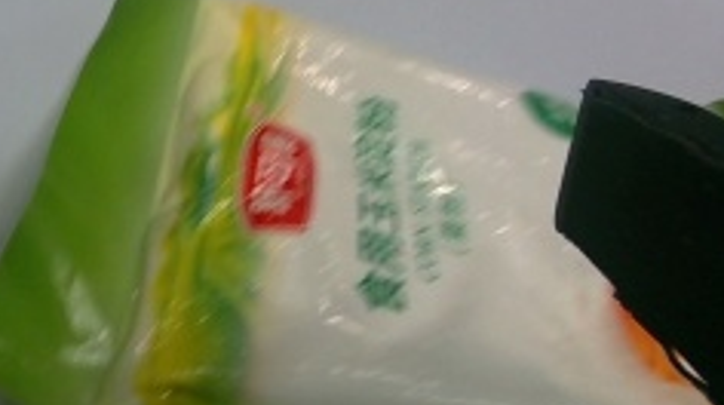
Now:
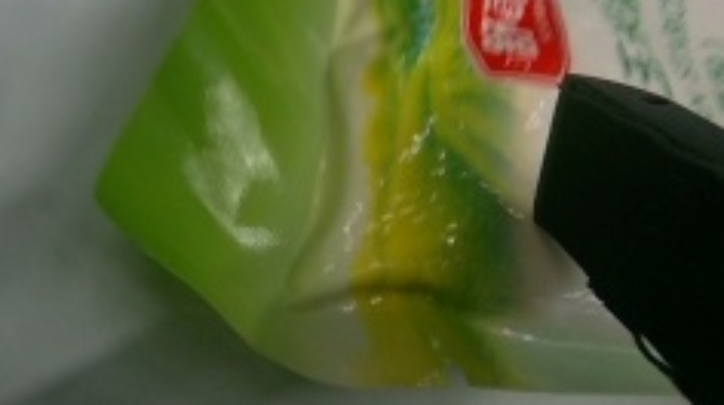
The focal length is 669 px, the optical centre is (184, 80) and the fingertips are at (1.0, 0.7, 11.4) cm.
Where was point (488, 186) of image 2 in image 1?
[239, 313]
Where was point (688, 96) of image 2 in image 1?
[415, 227]
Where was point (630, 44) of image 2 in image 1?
[374, 192]
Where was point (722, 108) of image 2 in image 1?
[443, 234]
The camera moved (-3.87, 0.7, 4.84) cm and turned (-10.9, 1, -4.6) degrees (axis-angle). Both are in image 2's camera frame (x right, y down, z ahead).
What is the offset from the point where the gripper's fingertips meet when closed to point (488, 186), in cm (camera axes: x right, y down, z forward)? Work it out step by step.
Same point in image 1: (239, 313)
Lens distortion: small
Corrected for the turn = (239, 313) rotated by (10.9, -1, 4.6) degrees = (212, 181)
Shift in x = 212 - 488 = -276 px
Pixels from centre = 212 - 184 = 28 px
Depth = (focal length * move right - pixels from centre * move ahead) / shift = (669 * (-3.87) - 28 * 4.84) / (-276) = (-2589.03 - 135.52) / (-276) = -2724.55 / (-276) = 9.9 cm
Right of the camera = (x - centre x) * depth / focal length = (488 - 184) * 9.9 / 669 = 4.5 cm
Down from the camera = (y - centre y) * depth / focal length = (186 - 80) * 9.9 / 669 = 1.6 cm
From the fingertips = (right, down, depth) - fingertips = (4.5, 1.6, 9.9) - (1.0, 0.7, 11.4) = (3.5, 0.9, -1.5) cm
Between the fingers? maybe
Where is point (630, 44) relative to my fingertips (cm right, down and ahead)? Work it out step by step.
Same point in image 1: (374, 192)
Lens distortion: small
Corrected for the turn = (374, 192) rotated by (10.9, -1, 4.6) degrees = (354, 78)
Shift in x = 354 - 630 = -276 px
Pixels from centre = 354 - 184 = 170 px
Depth = (focal length * move right - pixels from centre * move ahead) / shift = (669 * (-3.87) - 170 * 4.84) / (-276) = (-2589.03 - 822.8) / (-276) = -3411.83 / (-276) = 12.4 cm
Right of the camera = (x - centre x) * depth / focal length = (630 - 184) * 12.4 / 669 = 8.3 cm
Down from the camera = (y - centre y) * depth / focal length = (44 - 80) * 12.4 / 669 = -0.7 cm
From the fingertips = (right, down, depth) - fingertips = (8.3, -0.7, 12.4) - (1.0, 0.7, 11.4) = (7.3, -1.4, 1.0) cm
Between the fingers? no
